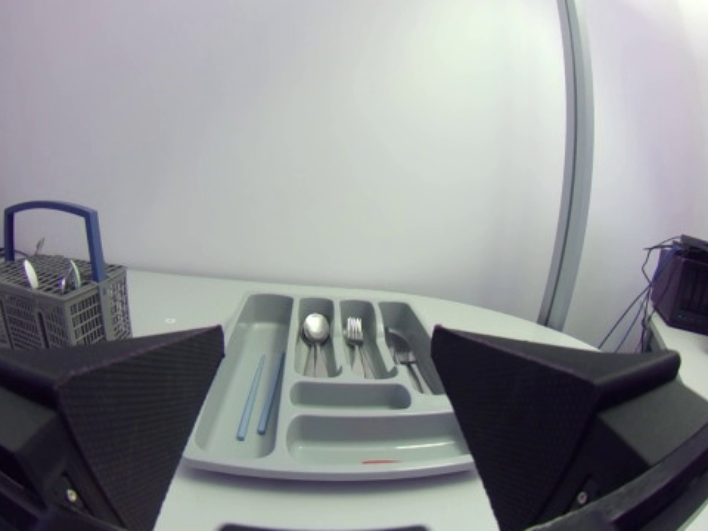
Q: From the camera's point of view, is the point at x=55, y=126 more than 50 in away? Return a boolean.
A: false
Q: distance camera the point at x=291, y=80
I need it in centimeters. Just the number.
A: 68.1
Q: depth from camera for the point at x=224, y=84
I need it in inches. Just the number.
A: 26.1
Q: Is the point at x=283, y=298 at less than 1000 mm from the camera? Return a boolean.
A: true
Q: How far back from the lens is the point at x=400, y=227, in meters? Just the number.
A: 0.808
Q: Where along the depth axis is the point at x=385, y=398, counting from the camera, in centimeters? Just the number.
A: 36.3
